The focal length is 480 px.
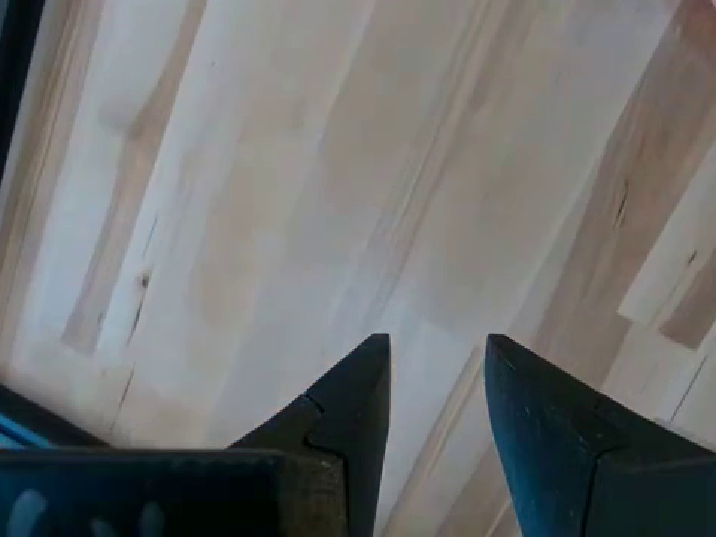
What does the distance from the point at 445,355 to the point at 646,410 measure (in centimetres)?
11.0

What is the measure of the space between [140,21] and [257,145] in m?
0.096

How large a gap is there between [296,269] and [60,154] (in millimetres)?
163

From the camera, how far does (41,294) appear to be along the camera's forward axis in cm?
32.8

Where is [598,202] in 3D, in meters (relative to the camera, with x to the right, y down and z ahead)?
(0.121, -0.033, 0.232)

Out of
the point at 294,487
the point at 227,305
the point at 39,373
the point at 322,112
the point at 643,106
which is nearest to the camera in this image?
the point at 294,487

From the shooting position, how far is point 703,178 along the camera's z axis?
0.716 feet

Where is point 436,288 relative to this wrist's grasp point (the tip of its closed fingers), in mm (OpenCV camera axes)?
(23, -9, 152)

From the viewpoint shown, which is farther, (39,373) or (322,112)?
(39,373)

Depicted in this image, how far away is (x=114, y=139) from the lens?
11.70 inches

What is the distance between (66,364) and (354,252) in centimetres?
21.1

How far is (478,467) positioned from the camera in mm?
269

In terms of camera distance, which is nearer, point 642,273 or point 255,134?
point 642,273

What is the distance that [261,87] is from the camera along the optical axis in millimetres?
269

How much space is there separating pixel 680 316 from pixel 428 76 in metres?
0.177

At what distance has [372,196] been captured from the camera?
26.2cm

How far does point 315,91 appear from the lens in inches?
10.30

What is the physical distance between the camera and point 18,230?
12.77 inches

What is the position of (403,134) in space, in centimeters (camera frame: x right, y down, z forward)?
(2.4, -7.0, 25.3)

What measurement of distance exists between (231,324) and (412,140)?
0.493 feet

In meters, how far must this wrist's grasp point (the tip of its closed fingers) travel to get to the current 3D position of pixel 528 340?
0.161

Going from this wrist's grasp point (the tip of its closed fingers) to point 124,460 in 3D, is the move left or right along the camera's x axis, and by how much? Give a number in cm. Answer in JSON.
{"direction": "left", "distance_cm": 3.7}

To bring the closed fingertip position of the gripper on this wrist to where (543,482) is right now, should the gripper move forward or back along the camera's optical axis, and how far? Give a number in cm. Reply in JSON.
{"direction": "back", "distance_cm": 3.6}

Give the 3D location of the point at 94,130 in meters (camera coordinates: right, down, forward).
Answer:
(-0.155, -0.082, 0.299)

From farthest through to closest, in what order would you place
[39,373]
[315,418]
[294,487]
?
[39,373] → [315,418] → [294,487]

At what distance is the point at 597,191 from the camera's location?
0.761 ft

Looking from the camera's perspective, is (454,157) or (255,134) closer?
(454,157)
